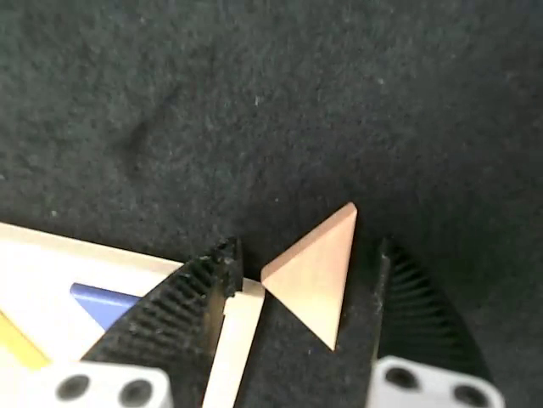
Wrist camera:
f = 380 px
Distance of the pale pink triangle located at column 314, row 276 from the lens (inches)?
4.6

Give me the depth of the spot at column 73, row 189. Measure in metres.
0.116

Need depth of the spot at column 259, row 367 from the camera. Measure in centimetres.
13.9

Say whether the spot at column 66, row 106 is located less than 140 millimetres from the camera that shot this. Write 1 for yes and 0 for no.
1

